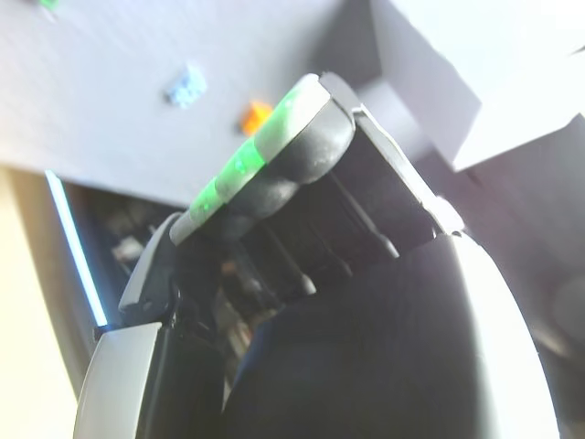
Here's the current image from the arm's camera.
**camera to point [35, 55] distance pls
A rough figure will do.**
0.20 m

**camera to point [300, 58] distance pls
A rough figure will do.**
0.32 m

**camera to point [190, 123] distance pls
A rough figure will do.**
0.32 m

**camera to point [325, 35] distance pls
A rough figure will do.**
0.31 m

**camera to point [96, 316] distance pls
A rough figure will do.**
0.48 m

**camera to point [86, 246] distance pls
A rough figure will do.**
0.54 m

